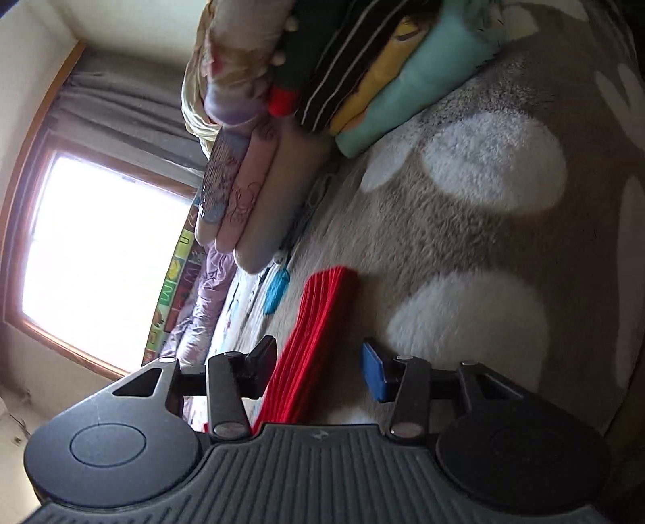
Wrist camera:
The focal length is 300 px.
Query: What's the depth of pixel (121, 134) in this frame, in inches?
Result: It's roughly 61.9 in from the lens.
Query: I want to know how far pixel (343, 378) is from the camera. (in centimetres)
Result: 16.4 cm.
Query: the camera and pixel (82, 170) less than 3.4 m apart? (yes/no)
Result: yes
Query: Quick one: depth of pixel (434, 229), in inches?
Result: It's 5.6 in away.
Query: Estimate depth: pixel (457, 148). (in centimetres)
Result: Maybe 14.3 cm.
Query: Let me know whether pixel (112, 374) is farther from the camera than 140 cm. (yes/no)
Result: yes
